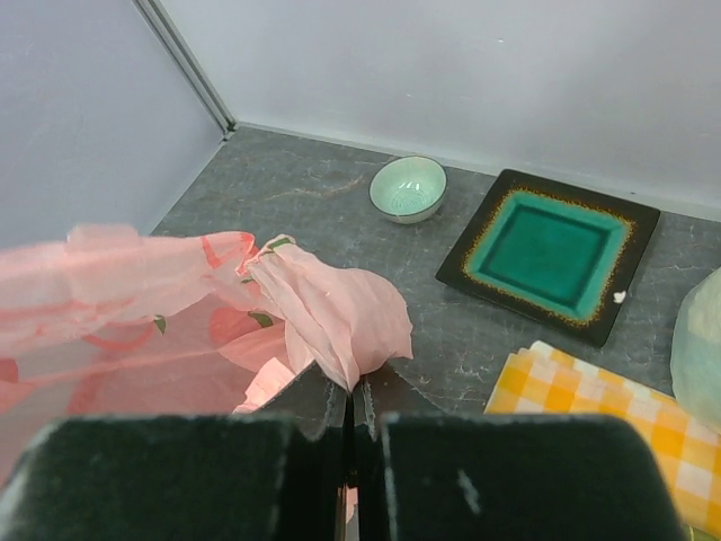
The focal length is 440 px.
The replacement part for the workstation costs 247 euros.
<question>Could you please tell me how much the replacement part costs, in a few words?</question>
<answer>247 euros</answer>
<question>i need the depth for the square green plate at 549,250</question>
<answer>about 56.3cm</answer>
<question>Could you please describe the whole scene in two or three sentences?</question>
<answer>A gripper is holding a crumpled, translucent pink bag above a dark grey, marble-like surface with pale walls behind it. A small pale green bowl and a square plate with a green centre and dark rim sit on the surface. To the right are a folded yellow and white checked cloth and part of a pale, translucent, bag-like object.</answer>
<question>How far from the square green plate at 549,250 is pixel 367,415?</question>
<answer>about 54.7cm</answer>
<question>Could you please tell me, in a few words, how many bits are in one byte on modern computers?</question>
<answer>Eight bits</answer>
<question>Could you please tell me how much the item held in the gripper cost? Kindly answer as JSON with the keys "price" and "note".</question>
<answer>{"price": null, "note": "Sorry, the price can't be told from the photo."}</answer>
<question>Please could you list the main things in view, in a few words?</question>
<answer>Pink bag, bowl, square plate, checked cloth, pale translucent object, gripper</answer>
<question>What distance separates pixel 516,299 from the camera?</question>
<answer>about 53.6cm</answer>
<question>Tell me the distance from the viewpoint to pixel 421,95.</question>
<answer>about 64.3cm</answer>
